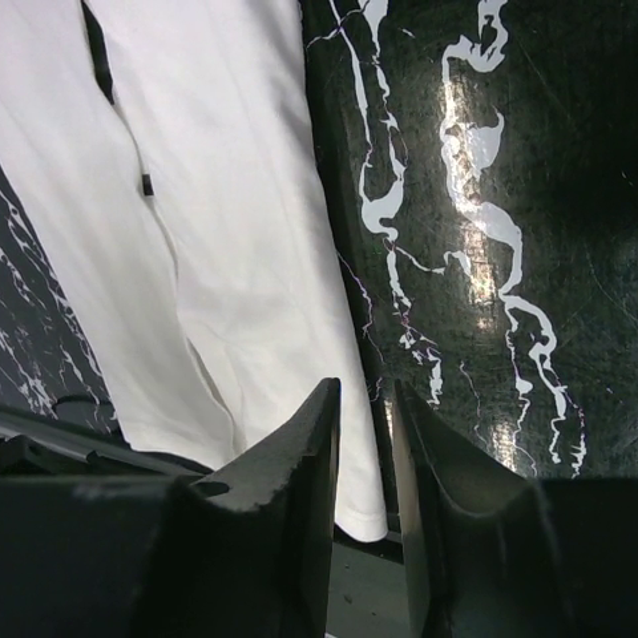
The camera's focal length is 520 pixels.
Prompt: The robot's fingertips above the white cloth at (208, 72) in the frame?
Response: No

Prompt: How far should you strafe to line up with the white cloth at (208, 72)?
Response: 6.3 centimeters to the left

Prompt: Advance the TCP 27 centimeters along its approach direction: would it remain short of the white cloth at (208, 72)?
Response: No

